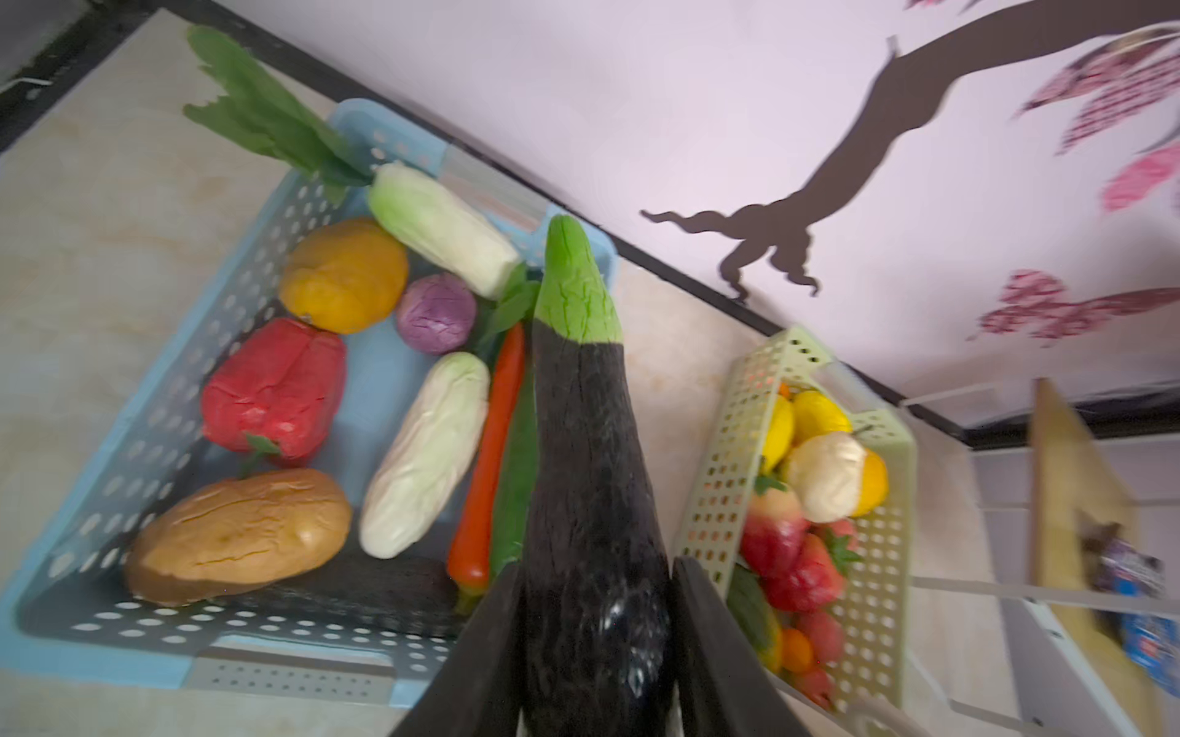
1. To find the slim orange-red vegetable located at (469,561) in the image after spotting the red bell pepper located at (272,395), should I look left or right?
Right.
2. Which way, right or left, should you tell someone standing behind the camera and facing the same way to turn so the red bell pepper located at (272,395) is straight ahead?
Left.
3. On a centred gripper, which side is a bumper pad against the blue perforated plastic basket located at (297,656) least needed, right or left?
Right.
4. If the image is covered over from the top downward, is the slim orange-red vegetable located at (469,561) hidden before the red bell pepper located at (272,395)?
No.
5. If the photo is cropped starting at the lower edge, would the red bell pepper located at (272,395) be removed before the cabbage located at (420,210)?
Yes.
